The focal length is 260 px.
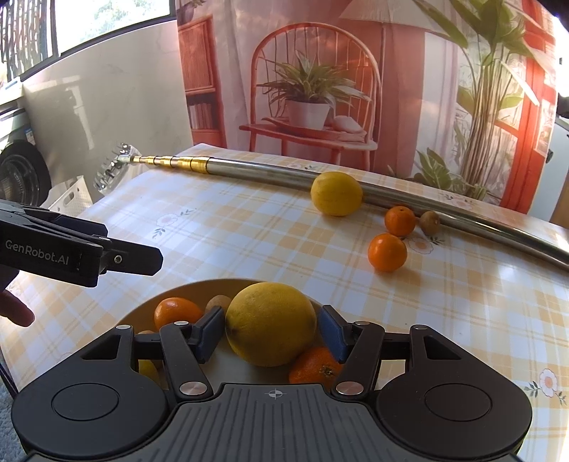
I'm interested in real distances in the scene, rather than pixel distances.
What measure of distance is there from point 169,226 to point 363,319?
258mm

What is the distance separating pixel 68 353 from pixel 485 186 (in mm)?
880

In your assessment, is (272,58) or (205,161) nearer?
(205,161)

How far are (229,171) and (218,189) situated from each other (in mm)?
44

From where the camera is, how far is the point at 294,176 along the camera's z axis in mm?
374

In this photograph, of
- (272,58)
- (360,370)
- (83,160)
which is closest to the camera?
(360,370)

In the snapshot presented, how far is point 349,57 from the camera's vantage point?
0.55 metres

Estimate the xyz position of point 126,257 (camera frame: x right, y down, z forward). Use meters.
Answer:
(-0.087, 0.005, 0.141)

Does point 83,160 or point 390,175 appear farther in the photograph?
point 83,160

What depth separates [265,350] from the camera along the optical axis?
0.12 metres

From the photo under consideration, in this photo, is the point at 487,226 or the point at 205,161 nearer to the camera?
the point at 487,226

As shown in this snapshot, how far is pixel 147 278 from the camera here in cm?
25.7

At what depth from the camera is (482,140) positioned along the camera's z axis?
47.8 centimetres

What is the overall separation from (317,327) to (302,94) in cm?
74.2

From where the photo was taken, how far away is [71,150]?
1.04 metres

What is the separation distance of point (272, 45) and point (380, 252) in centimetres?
72.4

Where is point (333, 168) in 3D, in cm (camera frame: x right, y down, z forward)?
(10.9, -14.3, 45.4)

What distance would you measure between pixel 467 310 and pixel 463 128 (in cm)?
55.7

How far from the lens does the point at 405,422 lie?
4.1 cm

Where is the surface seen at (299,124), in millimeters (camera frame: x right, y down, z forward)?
(85, -381, 754)

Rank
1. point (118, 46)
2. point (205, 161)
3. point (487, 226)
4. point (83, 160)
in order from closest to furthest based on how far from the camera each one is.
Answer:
point (487, 226) < point (205, 161) < point (118, 46) < point (83, 160)

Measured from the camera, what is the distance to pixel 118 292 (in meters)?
0.24

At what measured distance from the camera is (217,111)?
33.91 inches
